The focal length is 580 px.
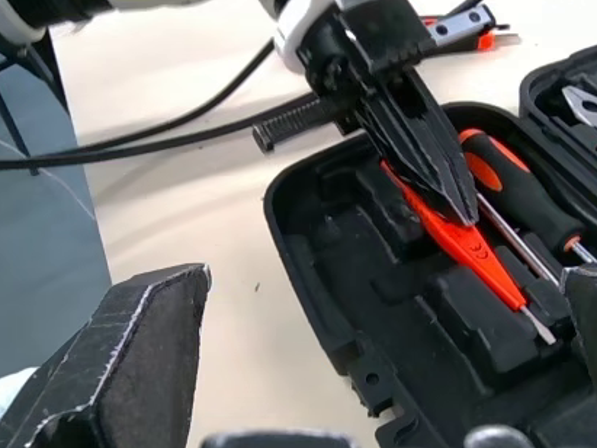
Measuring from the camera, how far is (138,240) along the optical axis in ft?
1.022

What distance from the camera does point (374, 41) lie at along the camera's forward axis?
244 mm

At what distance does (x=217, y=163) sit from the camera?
0.345 meters

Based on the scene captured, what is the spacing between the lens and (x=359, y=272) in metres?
0.265

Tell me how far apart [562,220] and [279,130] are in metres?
0.141

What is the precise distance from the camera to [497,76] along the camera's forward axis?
14.60 inches

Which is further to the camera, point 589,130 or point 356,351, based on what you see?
point 589,130

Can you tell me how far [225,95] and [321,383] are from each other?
21.5 centimetres

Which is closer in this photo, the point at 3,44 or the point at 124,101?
the point at 3,44

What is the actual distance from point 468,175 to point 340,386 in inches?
4.26

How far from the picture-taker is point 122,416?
0.064 meters

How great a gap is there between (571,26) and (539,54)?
4.3cm

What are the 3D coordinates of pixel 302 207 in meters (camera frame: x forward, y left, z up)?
(0.289, -0.003, 0.008)

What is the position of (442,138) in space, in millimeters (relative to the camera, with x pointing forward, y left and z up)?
(257, -64, 38)

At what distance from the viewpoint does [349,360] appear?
21.8cm

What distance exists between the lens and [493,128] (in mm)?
298

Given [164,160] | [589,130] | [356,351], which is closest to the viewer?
[356,351]

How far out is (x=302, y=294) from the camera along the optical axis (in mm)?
235

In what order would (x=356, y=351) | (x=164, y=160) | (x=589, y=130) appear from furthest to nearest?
(x=164, y=160)
(x=589, y=130)
(x=356, y=351)

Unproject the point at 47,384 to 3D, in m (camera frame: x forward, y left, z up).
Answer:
(0.063, 0.026, -0.017)

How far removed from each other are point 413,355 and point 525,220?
84 mm

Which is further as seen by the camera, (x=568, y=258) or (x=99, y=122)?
(x=99, y=122)

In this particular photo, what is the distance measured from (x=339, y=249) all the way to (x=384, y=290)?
0.105ft
